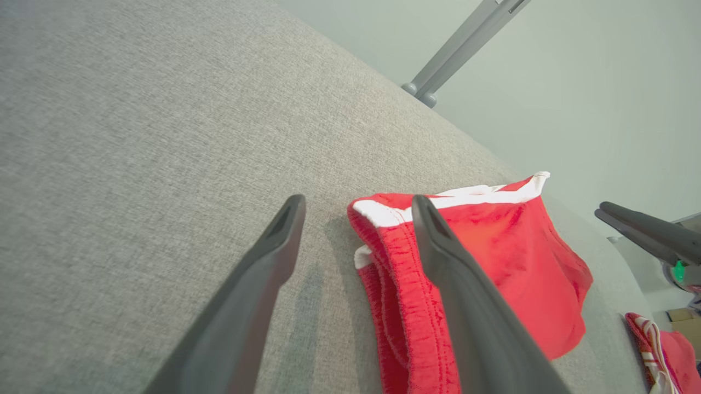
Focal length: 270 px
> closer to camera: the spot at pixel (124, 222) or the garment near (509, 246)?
the spot at pixel (124, 222)
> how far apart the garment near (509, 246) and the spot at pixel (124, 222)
27.2 centimetres
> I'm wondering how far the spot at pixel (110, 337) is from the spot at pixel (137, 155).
8.9 centimetres
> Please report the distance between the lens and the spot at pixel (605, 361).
27.8 centimetres
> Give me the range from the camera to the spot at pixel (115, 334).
10.5 centimetres
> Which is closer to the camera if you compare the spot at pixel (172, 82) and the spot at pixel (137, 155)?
the spot at pixel (137, 155)
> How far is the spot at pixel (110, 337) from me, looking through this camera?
10.4 centimetres
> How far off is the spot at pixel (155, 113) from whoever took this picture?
15.5 centimetres
